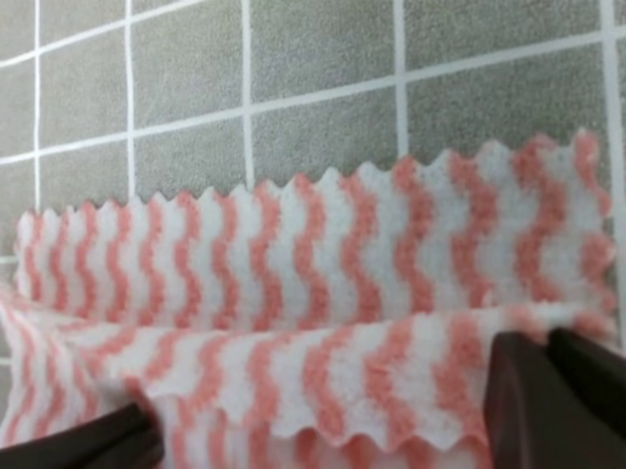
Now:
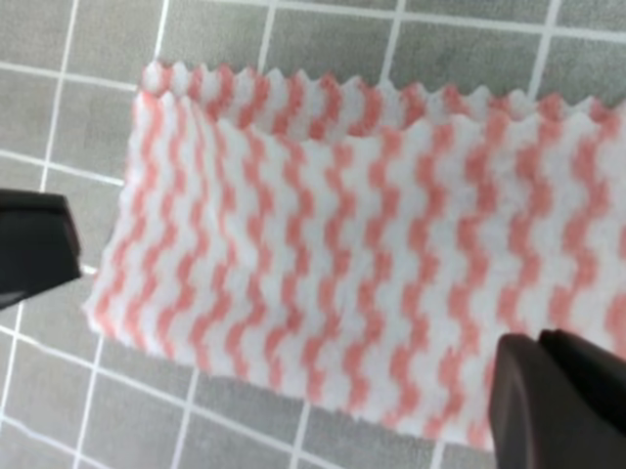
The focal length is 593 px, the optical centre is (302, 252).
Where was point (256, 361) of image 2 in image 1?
out of view
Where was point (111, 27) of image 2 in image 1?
out of view
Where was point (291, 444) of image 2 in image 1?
out of view
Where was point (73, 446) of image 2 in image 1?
out of view
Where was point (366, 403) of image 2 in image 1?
out of view
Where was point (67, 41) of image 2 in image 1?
out of view
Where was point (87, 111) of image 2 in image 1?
out of view
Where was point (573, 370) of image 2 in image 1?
on the gripper
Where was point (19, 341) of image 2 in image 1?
out of view
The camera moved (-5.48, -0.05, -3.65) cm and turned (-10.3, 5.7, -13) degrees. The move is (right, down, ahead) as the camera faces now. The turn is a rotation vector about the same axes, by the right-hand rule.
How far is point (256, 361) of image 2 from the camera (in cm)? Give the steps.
Same point in image 1: out of view, so can't triangulate
Estimated depth ≈ 22.3 cm
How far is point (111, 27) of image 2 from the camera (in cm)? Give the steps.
Same point in image 1: out of view, so can't triangulate
Estimated depth ≈ 25.1 cm
